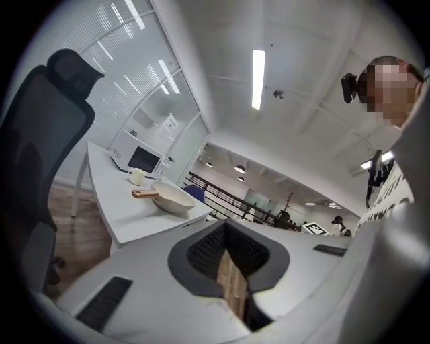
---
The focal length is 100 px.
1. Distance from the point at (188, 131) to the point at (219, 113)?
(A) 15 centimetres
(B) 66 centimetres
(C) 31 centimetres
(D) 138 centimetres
D
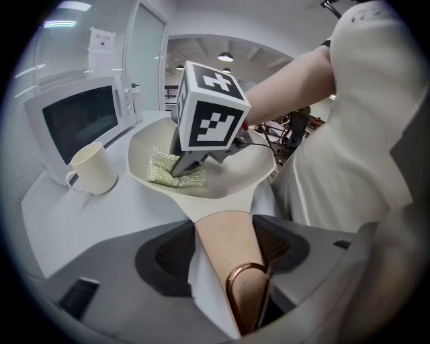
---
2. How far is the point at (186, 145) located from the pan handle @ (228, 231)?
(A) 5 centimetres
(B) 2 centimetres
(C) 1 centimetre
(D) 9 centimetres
D
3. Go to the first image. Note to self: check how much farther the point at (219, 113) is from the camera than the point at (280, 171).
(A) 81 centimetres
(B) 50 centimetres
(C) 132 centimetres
B
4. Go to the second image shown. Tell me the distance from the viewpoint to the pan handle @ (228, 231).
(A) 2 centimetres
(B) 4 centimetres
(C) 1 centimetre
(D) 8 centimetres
D
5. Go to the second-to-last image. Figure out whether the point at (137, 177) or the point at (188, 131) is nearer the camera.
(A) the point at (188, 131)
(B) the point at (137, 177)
B
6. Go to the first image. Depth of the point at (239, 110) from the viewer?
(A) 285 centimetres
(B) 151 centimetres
A
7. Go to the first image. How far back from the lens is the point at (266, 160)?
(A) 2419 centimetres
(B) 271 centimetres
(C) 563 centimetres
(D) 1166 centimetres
B
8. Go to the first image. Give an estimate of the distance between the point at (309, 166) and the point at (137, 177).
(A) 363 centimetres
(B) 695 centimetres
A
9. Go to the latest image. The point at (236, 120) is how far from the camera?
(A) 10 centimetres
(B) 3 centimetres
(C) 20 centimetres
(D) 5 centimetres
A
